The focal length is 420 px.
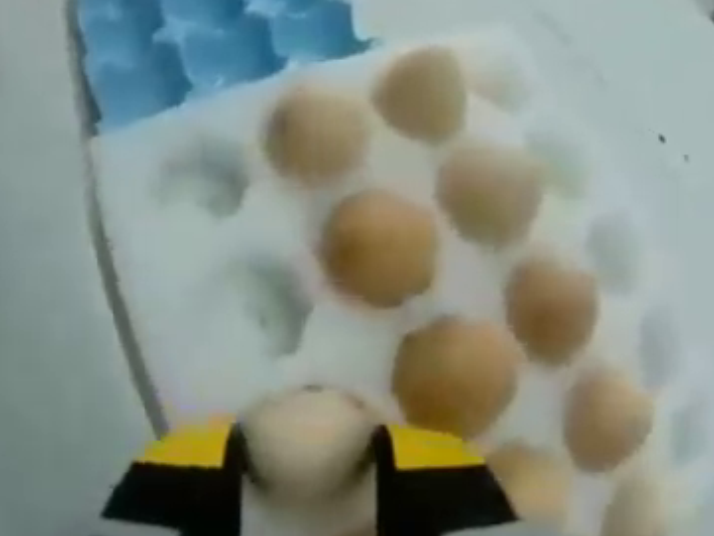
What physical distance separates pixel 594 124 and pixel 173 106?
0.26 m

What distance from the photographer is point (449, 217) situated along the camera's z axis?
15.4cm

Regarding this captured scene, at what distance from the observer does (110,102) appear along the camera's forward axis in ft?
0.51

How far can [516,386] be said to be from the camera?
0.13m

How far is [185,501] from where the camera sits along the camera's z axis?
67mm

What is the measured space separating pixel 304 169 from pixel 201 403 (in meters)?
0.09

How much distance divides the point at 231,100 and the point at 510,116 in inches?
5.18

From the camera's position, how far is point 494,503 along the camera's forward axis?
0.235 ft

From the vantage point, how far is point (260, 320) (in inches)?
5.20

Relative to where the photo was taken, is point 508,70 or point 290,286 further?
point 508,70

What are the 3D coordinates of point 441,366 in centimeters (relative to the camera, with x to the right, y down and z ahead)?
(2.7, 3.1, 12.7)

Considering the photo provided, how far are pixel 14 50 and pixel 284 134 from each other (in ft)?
0.77

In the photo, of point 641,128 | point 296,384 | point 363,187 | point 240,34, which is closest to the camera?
point 296,384

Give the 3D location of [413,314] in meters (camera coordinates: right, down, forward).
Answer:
(0.019, 0.016, 0.141)

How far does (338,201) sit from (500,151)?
6.9cm

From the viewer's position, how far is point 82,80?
0.610 ft

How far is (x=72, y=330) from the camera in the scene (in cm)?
14.7

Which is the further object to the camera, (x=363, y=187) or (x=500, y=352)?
(x=363, y=187)

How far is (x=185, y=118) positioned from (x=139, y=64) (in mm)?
56

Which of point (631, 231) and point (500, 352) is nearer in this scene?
point (500, 352)

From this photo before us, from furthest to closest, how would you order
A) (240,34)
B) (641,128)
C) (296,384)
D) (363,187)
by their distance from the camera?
(641,128) → (240,34) → (363,187) → (296,384)

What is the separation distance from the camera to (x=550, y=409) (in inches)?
5.27

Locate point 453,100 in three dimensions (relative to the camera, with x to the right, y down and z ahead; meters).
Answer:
(0.042, -0.069, 0.160)
